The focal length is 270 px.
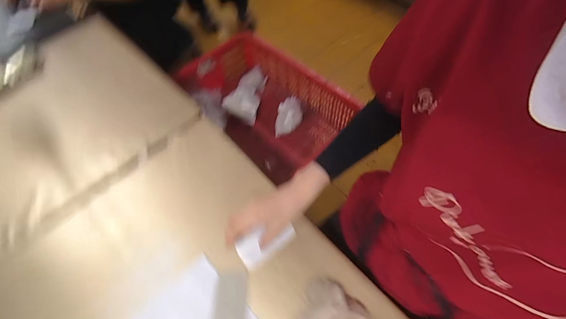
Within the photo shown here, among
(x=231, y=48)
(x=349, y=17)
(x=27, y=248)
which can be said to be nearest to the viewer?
(x=27, y=248)

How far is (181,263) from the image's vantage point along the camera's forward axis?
18.42 inches

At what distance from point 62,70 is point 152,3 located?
808mm

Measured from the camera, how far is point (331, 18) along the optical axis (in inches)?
65.90

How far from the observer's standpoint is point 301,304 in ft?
1.38

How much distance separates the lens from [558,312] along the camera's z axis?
201 millimetres

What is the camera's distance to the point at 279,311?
41.7cm

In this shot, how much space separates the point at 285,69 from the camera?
100.1 cm

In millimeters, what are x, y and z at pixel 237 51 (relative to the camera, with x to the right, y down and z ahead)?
(-182, -428, 1059)

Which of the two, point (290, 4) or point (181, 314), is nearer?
point (181, 314)

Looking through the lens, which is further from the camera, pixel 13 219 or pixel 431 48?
pixel 13 219

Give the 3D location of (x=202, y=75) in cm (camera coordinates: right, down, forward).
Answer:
(-31.2, -32.6, 103.2)

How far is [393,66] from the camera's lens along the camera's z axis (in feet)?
1.19

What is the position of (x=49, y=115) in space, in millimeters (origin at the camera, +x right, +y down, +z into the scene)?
(-523, -99, 598)

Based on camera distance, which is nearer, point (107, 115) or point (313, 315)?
point (313, 315)

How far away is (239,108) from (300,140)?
10.64 inches

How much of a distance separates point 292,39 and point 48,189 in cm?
154.8

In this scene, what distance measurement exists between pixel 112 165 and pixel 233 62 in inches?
26.72

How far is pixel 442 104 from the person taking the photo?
0.25m

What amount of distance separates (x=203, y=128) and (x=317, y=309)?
0.40m

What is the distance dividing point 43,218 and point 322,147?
75.5 cm

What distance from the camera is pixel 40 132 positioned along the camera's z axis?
58.1 cm

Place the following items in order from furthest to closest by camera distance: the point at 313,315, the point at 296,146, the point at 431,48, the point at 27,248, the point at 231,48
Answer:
1. the point at 231,48
2. the point at 296,146
3. the point at 27,248
4. the point at 313,315
5. the point at 431,48
